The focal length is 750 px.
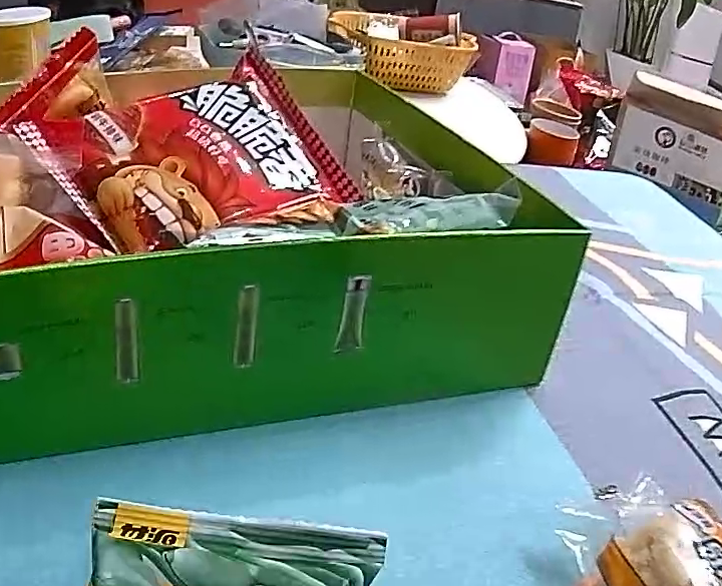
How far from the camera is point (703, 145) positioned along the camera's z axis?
76.4 centimetres

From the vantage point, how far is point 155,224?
0.881ft

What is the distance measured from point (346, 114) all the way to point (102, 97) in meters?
0.165

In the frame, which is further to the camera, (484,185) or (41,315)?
(484,185)

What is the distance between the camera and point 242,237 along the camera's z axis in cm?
22.4

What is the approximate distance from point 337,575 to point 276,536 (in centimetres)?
1.6

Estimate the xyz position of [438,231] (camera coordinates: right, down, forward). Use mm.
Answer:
(25, -20, 242)

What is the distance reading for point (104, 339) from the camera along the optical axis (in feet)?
0.687

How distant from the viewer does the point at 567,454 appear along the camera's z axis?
270mm

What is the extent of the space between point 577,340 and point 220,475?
0.185m

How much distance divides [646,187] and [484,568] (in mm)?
422

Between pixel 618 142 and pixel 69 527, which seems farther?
pixel 618 142

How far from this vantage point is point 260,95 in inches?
12.35

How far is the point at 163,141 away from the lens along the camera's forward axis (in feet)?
0.939

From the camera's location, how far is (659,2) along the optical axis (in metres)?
2.867

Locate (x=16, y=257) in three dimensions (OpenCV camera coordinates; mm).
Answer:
(-104, -14, 214)

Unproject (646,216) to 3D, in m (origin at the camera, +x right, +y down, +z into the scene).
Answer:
(0.200, -0.060, 0.500)

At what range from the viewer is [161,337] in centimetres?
21.7

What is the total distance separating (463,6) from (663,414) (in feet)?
8.352

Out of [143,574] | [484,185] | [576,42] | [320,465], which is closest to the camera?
[143,574]

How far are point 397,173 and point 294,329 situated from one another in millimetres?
128

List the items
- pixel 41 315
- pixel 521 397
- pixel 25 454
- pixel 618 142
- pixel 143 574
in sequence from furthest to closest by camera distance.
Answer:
pixel 618 142, pixel 521 397, pixel 25 454, pixel 41 315, pixel 143 574

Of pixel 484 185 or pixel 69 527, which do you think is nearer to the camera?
pixel 69 527
